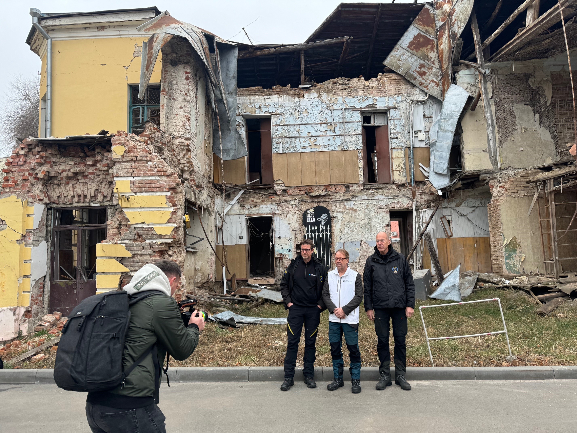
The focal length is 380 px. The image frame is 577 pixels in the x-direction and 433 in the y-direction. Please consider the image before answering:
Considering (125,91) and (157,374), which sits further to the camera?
(125,91)

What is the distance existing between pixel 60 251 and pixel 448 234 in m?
11.7

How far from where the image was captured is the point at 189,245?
1084cm

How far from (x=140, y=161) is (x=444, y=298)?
8740 mm

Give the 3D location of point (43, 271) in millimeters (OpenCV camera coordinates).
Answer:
(-5519, 1243, 8539)

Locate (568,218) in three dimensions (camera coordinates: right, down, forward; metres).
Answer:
(8.19, 0.04, 11.11)

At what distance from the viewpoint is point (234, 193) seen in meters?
13.5

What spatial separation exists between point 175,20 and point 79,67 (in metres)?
5.54

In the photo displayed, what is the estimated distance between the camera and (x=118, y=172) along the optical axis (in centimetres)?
838

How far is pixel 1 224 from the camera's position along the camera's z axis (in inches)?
319

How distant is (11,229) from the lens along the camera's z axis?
8086mm

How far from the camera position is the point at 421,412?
3.92 meters

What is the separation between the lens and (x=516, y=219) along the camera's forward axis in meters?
11.4

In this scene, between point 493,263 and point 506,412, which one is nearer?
point 506,412

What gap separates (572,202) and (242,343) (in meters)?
10.00

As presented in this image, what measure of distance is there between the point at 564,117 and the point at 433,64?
4365 mm

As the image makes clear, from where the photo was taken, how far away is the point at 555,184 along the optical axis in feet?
34.0

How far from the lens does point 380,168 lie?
44.9 ft

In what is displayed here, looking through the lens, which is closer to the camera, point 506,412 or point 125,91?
point 506,412

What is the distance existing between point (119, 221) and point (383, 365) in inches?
254

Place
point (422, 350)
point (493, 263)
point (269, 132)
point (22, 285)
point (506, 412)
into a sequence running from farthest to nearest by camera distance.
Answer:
point (269, 132) → point (493, 263) → point (22, 285) → point (422, 350) → point (506, 412)

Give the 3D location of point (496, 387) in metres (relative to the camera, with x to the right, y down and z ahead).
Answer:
(2.53, 2.08, 4.61)

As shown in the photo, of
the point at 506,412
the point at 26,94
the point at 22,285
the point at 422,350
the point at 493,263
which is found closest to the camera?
the point at 506,412
